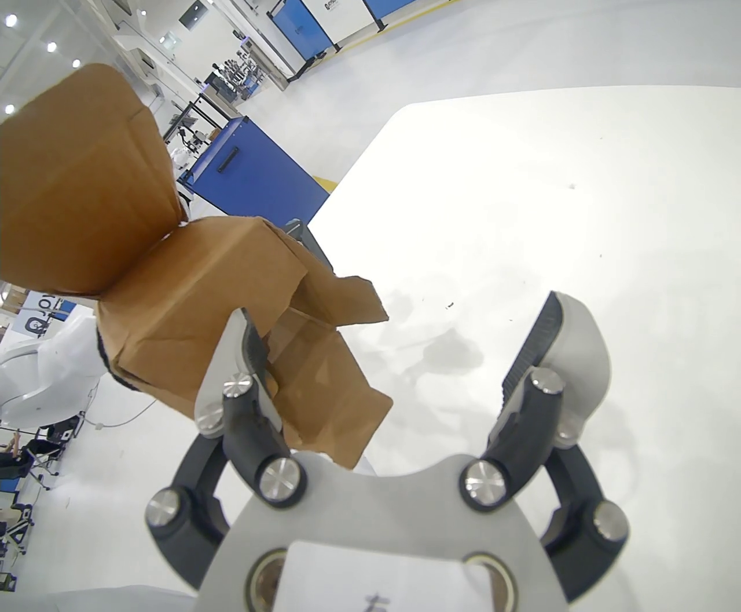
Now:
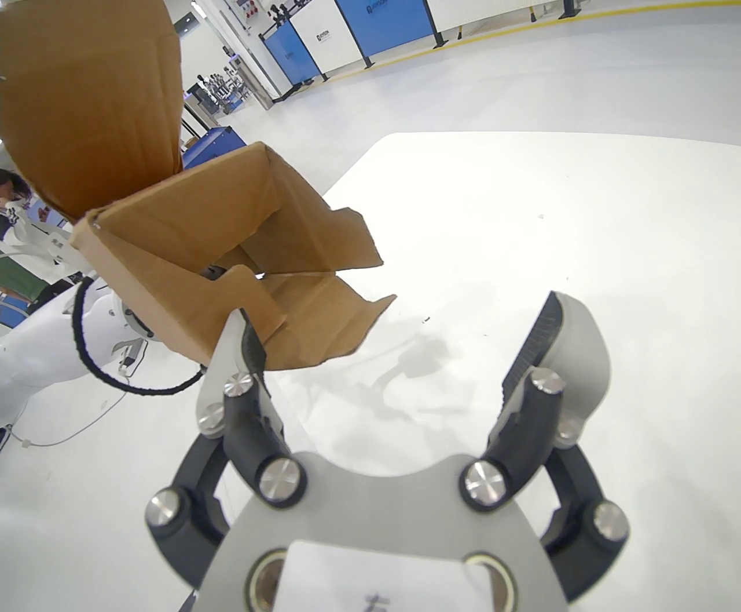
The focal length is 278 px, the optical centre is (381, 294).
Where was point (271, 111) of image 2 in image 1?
[287, 91]
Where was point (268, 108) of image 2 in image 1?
[284, 89]
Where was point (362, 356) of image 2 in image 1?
[386, 346]
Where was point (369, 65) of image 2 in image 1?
[382, 27]
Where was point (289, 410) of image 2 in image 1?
hidden
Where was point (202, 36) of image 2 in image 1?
[212, 23]
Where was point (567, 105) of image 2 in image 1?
[604, 48]
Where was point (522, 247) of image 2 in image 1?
[550, 225]
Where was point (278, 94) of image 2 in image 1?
[292, 72]
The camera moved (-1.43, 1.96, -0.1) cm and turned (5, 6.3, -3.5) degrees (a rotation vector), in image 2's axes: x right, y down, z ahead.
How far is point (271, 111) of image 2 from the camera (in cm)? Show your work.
Same point in image 1: (287, 91)
Lens distortion: too large to triangulate
Depth by eye ≈ 581.3 cm
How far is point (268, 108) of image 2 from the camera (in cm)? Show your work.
Same point in image 1: (284, 89)
Lens distortion: too large to triangulate
Depth by eye ≈ 604.3 cm
